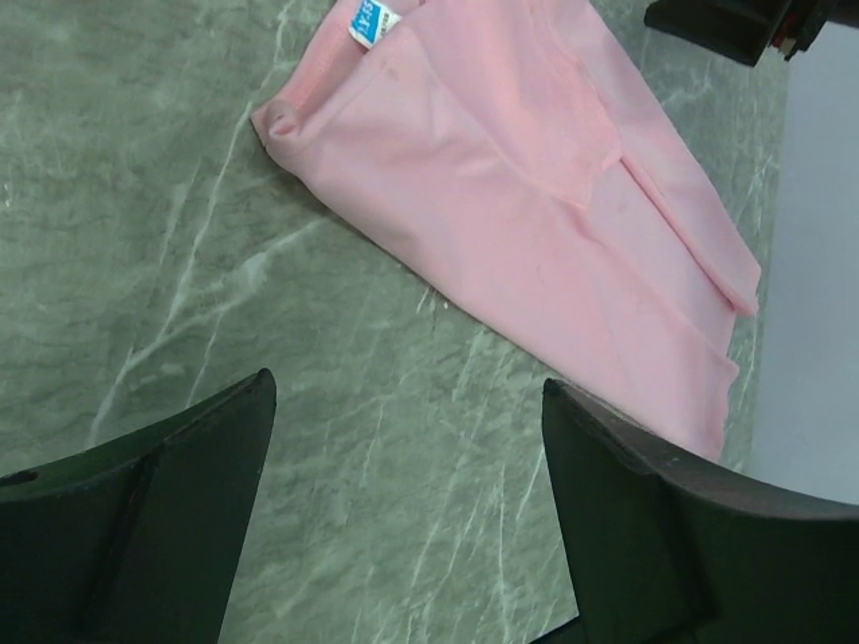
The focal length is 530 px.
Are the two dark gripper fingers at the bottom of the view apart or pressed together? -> They are apart, with a wide gap between them.
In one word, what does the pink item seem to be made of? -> Fabric
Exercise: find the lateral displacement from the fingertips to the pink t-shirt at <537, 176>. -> 3.1 inches to the right.
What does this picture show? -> A pink piece of clothing lies on a green, marble-patterned surface, with dark gripper fingers at the bottom of the view and another black object at the top right.
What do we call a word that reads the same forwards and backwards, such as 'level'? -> A palindrome
